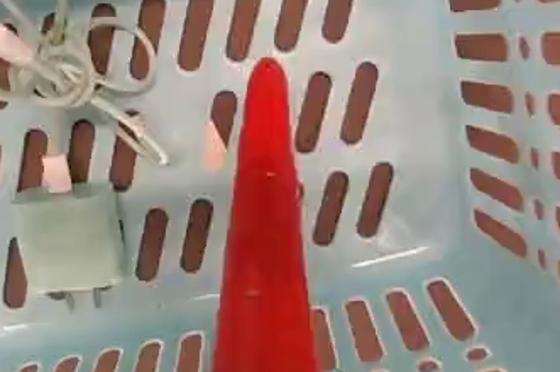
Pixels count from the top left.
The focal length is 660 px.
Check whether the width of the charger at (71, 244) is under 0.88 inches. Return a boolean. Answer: false
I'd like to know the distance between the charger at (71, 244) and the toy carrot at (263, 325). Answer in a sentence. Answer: The direct distance between the charger at (71, 244) and the toy carrot at (263, 325) works out to 7 inches.
